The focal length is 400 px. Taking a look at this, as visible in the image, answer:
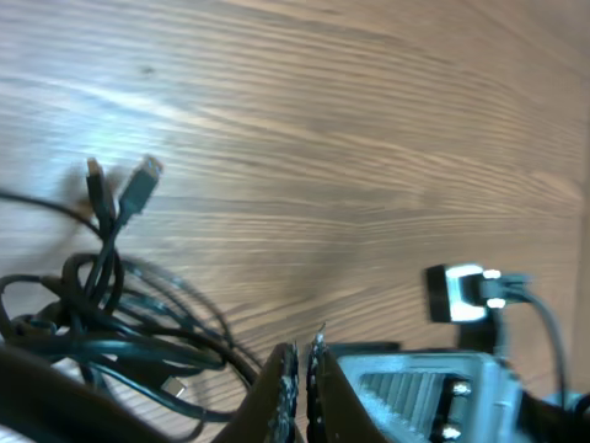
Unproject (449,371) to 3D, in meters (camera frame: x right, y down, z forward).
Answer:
(0.076, 0.074, 0.195)

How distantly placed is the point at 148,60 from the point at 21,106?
88 mm

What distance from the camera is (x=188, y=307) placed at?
0.325 metres

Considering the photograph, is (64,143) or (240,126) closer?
(64,143)

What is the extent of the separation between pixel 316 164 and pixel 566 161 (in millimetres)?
607

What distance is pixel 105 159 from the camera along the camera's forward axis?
28.2 centimetres

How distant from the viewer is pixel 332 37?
0.391 m

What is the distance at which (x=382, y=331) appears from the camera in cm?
46.7

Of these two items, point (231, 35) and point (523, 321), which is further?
point (523, 321)

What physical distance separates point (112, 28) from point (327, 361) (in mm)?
288

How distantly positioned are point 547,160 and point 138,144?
2.270 ft

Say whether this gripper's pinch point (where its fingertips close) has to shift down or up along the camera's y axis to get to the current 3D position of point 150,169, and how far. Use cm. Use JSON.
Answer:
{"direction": "up", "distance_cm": 7.3}

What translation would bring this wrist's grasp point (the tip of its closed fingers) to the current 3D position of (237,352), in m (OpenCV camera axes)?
(-0.052, 0.082, 0.259)

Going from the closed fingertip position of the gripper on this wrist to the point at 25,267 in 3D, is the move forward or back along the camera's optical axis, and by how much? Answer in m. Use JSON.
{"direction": "forward", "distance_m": 0.164}

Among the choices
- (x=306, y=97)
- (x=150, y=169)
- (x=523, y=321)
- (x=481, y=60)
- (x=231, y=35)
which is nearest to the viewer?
(x=150, y=169)

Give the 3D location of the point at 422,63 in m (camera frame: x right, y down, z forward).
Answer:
(0.153, -0.189, 0.473)

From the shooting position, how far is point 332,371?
0.076 m

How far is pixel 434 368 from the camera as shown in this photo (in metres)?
0.194

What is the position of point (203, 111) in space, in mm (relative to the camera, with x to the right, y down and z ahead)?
(-73, -88, 321)

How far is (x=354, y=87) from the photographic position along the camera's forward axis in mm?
413

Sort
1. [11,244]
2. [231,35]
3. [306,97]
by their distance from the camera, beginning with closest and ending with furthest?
[11,244]
[231,35]
[306,97]

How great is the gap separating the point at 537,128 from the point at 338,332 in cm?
51.6

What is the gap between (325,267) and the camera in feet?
1.336

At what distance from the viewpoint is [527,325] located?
0.693m

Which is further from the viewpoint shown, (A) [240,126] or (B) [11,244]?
(A) [240,126]

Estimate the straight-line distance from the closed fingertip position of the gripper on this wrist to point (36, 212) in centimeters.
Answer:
24.0

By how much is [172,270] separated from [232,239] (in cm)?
5.6
